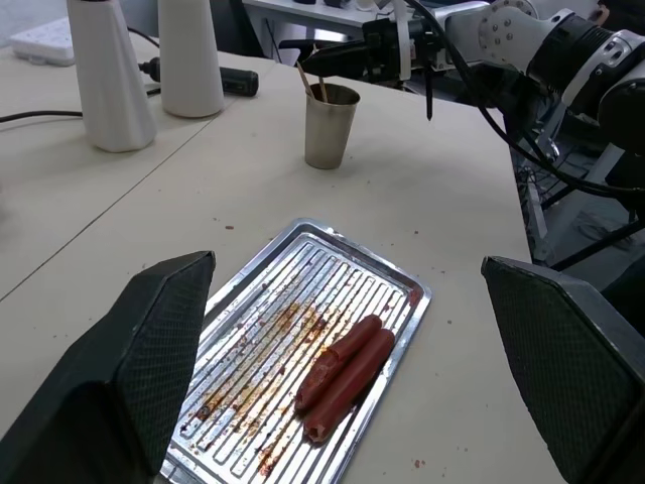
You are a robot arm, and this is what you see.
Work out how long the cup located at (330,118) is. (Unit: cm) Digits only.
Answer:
9.5
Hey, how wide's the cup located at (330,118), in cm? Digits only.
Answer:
5.0
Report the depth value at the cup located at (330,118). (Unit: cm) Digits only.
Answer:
42.0
